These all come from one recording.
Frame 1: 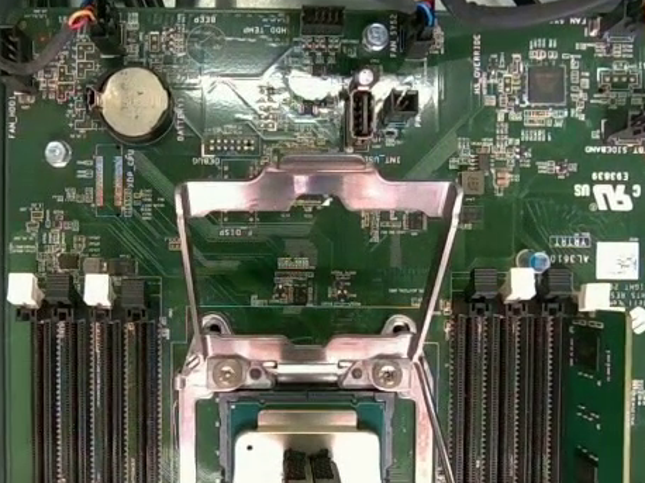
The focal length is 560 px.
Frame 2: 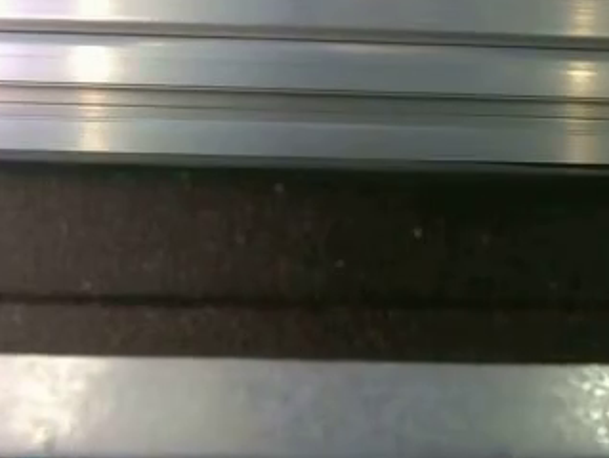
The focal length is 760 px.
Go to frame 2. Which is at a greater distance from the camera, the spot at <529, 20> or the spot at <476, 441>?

spot at <529, 20>

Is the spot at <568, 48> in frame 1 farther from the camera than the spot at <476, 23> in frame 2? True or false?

false

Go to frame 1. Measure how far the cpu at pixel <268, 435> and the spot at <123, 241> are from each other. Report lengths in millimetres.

72

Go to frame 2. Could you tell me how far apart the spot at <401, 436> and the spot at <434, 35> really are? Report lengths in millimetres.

213

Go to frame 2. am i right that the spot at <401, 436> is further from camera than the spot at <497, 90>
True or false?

false

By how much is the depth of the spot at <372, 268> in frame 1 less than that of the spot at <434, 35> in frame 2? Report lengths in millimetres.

75

